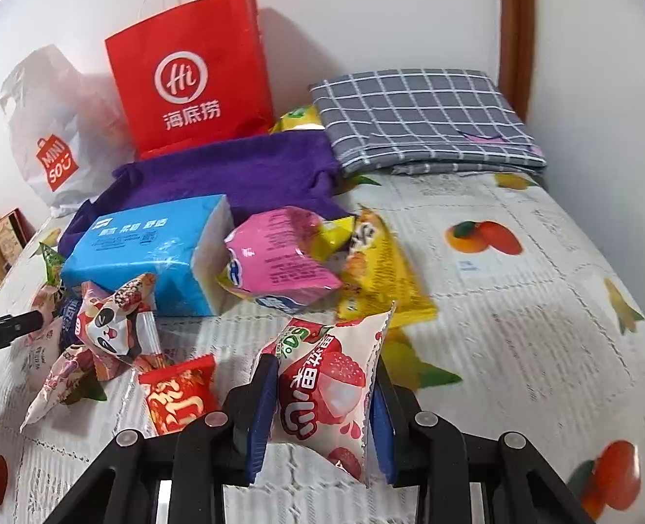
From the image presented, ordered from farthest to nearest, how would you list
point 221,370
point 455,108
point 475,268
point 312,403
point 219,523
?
point 455,108, point 475,268, point 221,370, point 312,403, point 219,523

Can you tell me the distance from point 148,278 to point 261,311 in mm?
85

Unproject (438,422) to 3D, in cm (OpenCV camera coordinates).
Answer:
(3.2, 4.3, 6.9)

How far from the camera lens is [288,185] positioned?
349mm

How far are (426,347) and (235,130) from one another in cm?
39.4

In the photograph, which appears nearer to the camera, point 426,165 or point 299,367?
point 299,367

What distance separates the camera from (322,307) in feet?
0.69

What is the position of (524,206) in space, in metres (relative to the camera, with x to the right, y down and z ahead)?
(0.238, -0.071, 0.295)

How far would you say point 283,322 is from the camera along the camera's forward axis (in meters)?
0.21

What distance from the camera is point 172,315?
0.701ft

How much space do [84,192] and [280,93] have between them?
0.39 metres

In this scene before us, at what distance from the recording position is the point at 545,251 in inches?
9.27

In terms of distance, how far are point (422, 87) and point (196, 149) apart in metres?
0.38

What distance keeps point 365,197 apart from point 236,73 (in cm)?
26.0

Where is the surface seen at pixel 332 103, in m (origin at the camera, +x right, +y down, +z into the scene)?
(0.014, -0.238, 0.406)

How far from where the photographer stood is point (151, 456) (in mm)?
57

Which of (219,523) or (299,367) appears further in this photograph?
(299,367)

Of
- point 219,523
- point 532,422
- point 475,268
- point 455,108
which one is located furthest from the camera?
point 455,108

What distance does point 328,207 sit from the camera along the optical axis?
0.25 m

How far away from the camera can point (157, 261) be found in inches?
7.16

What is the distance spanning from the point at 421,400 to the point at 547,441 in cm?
8.9

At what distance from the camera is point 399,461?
0.196ft

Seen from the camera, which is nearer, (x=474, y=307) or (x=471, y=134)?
(x=474, y=307)
